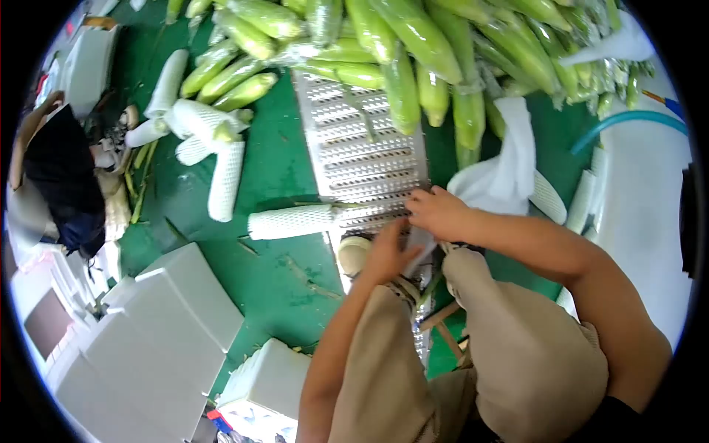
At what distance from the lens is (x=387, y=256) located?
425mm

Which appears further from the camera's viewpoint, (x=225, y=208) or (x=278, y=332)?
(x=278, y=332)

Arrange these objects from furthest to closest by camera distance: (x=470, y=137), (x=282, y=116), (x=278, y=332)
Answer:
(x=278, y=332) → (x=282, y=116) → (x=470, y=137)

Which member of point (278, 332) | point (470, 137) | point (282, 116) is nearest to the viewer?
point (470, 137)

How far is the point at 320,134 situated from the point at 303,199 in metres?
0.158

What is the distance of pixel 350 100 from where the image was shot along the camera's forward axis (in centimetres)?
42.9

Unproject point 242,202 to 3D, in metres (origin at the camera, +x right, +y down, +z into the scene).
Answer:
(-0.294, -0.052, 0.561)

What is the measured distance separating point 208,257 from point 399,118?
0.687m

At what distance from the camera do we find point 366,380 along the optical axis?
0.243 meters

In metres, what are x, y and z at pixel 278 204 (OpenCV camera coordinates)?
(-0.180, -0.042, 0.541)

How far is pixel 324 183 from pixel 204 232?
419 millimetres

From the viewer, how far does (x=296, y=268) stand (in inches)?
24.15

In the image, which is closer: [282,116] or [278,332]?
[282,116]

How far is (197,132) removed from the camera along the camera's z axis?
1.277ft

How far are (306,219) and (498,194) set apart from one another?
0.414 metres

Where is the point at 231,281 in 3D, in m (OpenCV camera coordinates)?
(-0.406, 0.204, 0.671)

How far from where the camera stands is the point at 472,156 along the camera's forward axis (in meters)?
0.409

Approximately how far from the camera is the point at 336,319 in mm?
375

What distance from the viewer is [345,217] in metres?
0.528

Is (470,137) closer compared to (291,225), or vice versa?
(470,137)

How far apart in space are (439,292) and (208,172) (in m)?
0.734

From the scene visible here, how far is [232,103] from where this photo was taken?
0.398 metres

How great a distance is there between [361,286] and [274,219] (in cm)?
24.7
